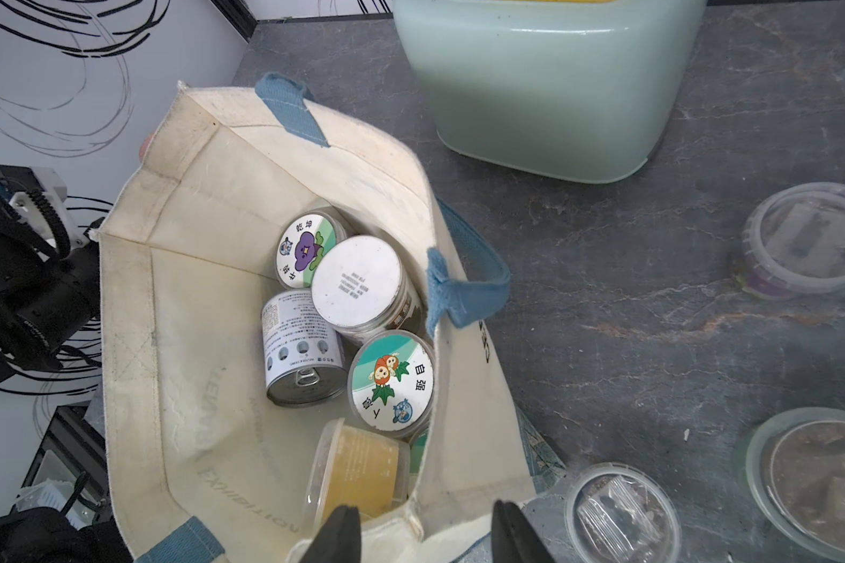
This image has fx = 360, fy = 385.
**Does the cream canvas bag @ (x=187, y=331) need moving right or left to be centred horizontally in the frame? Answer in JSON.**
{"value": "right"}

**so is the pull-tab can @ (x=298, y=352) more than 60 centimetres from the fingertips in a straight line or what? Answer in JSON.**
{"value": false}

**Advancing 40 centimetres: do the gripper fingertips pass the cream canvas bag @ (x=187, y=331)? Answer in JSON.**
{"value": true}

